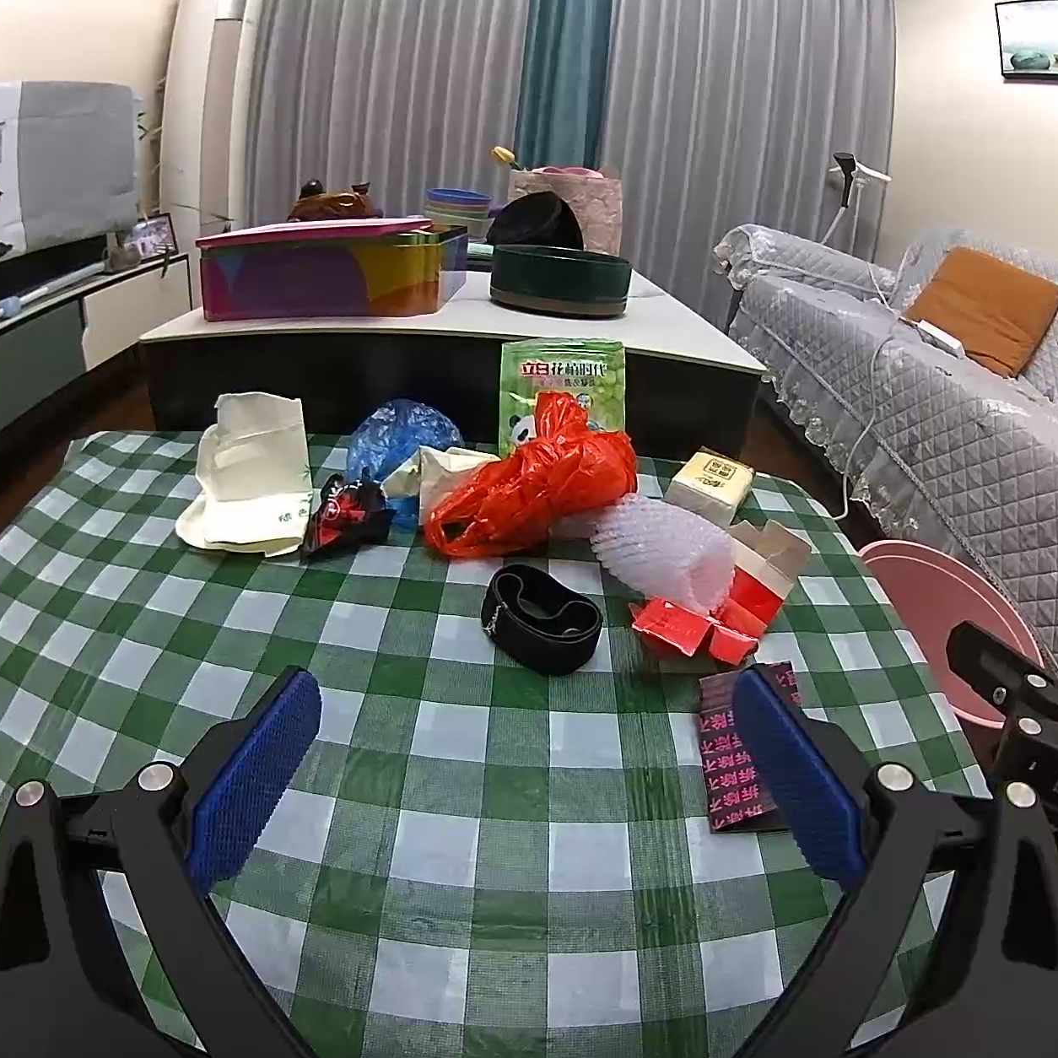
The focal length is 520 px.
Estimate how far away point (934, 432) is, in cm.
70.0
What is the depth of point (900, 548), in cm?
44.5
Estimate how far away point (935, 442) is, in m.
0.699
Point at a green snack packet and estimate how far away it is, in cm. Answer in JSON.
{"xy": [581, 366], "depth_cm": 38.9}
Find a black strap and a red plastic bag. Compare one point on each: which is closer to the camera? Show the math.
Black strap: pixel (539, 621), depth: about 25.3 cm
Red plastic bag: pixel (572, 469), depth: about 29.5 cm
Comparison: 25.3 < 29.5
Closer: black strap
